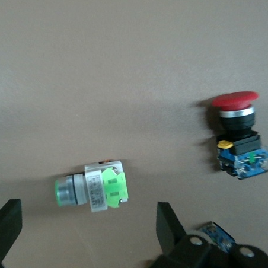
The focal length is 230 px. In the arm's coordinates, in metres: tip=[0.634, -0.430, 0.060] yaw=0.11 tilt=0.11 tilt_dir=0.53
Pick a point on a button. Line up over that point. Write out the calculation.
Button: at (90, 188)
Where the gripper would land: (88, 198)
Error right in the image ≈ 0.002 m
Error up in the image ≈ 0.010 m
Image right, in the arm's axes = (cos(yaw), sin(yaw)) = (cos(0.11), sin(0.11)) = (0.994, 0.110)
Image up, in the arm's axes = (-sin(yaw), cos(yaw)) = (-0.110, 0.994)
Move = error right × image right + error up × image up = 0.002 × (0.994, 0.110) + 0.010 × (-0.110, 0.994) = (0.001, 0.010) m
New position = tip + move = (0.634, -0.430) + (0.001, 0.010) = (0.635, -0.420) m
Length of the move = √(0.001² + 0.010²) = 0.010 m
Lined up already (within 0.02 m)? 0.010 < 0.02, so yes
